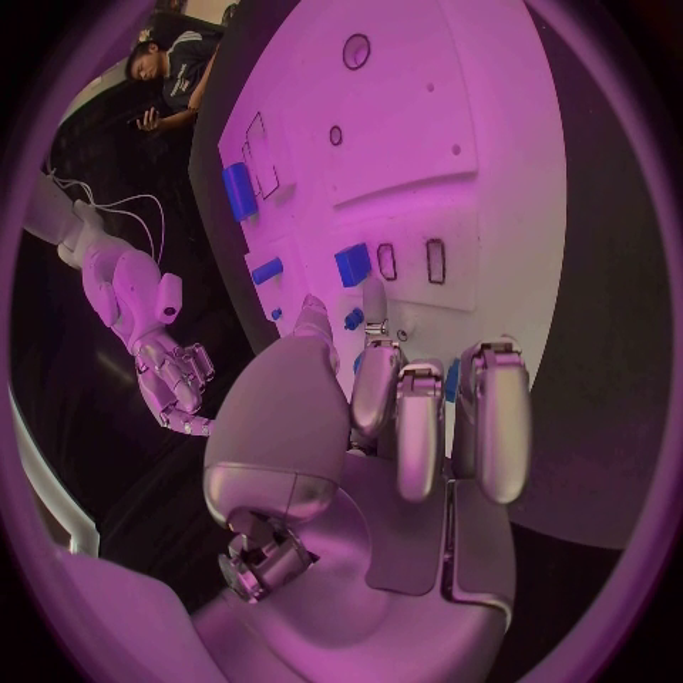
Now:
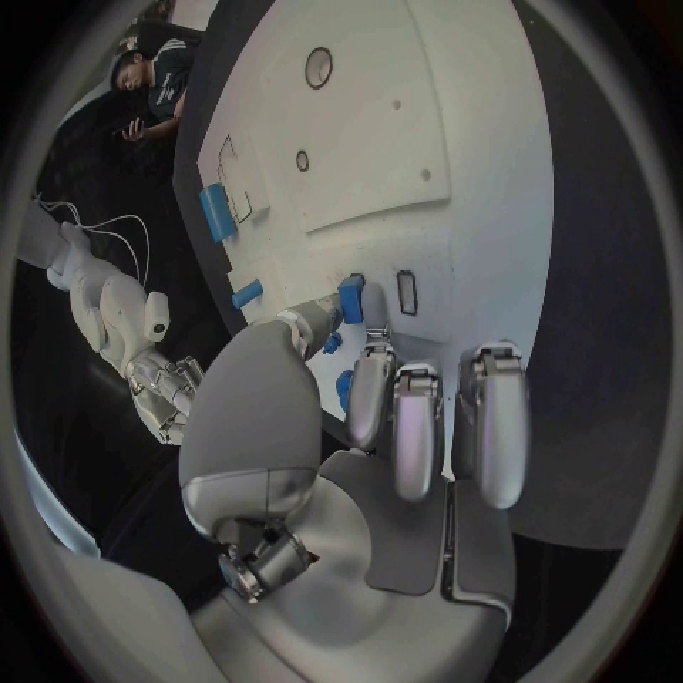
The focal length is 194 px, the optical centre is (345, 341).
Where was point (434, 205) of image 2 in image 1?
[462, 179]
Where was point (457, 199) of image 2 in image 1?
[483, 175]
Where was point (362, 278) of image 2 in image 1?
[390, 248]
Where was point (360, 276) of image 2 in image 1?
[389, 246]
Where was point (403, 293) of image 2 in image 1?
[431, 262]
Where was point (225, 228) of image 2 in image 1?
[247, 206]
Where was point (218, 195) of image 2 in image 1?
[241, 173]
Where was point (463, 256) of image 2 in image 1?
[488, 226]
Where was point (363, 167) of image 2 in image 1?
[397, 141]
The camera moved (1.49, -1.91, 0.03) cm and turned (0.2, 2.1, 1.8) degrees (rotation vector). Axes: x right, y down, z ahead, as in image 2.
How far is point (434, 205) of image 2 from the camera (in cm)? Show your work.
Same point in image 1: (462, 179)
Lens distortion: too large to triangulate
Estimated depth ≈ 8.6 cm
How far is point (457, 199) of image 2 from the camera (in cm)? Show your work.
Same point in image 1: (483, 175)
Lens distortion: too large to triangulate
Estimated depth ≈ 7.8 cm
